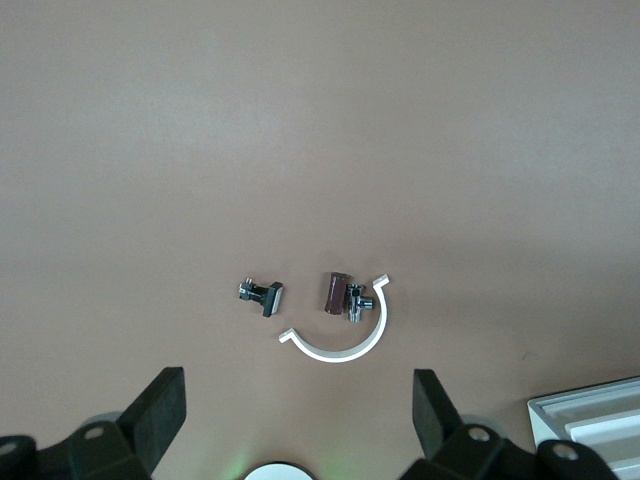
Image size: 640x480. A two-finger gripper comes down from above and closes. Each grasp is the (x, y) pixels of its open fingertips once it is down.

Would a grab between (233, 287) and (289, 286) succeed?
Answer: Yes

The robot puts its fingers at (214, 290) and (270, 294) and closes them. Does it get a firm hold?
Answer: No

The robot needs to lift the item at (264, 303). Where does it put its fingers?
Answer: [[233, 291], [288, 297]]

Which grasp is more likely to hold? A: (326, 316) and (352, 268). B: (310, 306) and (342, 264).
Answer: A

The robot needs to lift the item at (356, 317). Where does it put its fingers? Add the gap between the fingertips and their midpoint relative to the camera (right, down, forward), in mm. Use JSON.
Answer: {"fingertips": [[327, 316], [354, 271]], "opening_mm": 85, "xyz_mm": [28, 78, 613]}

